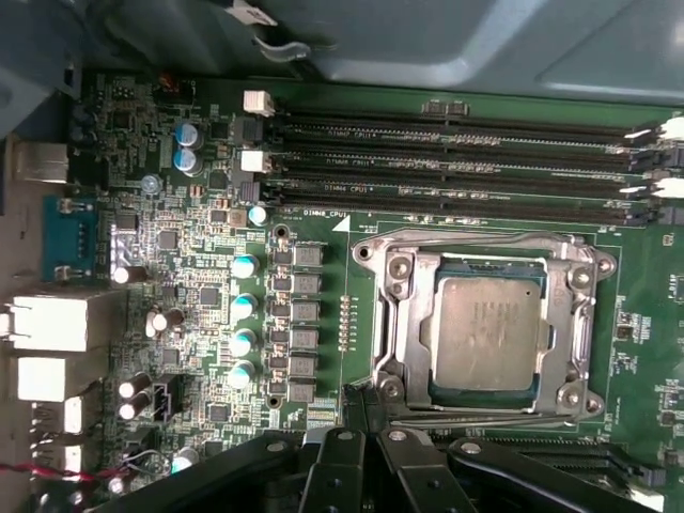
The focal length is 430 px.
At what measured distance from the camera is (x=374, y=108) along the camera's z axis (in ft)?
0.531

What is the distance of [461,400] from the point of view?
0.551 ft

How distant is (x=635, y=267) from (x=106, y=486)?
0.225 m

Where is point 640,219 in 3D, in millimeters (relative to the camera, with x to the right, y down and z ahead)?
(114, -17, 159)

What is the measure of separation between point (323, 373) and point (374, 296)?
0.121 feet

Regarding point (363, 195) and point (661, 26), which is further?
point (363, 195)

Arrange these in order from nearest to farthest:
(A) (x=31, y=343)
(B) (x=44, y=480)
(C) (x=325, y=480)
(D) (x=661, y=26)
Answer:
(C) (x=325, y=480) → (D) (x=661, y=26) → (A) (x=31, y=343) → (B) (x=44, y=480)

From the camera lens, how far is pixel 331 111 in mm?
159

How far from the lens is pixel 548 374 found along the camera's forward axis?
0.162 m

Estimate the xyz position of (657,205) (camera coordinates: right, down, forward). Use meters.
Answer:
(0.117, -0.022, 0.154)

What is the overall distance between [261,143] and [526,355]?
4.98 inches

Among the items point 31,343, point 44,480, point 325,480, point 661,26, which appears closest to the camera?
point 325,480

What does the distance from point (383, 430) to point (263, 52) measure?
4.92 inches

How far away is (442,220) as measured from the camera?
0.164m

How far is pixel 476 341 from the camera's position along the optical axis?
16.0 centimetres

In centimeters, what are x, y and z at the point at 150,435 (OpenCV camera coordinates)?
(-7.4, 6.7, 16.4)

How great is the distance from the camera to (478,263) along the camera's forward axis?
16.3 cm

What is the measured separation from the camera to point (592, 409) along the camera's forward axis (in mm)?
171

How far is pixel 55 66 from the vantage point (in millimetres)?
114

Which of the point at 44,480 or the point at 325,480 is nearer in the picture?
the point at 325,480

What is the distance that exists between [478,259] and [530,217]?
2.6 cm

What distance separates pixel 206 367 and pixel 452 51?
5.76 inches
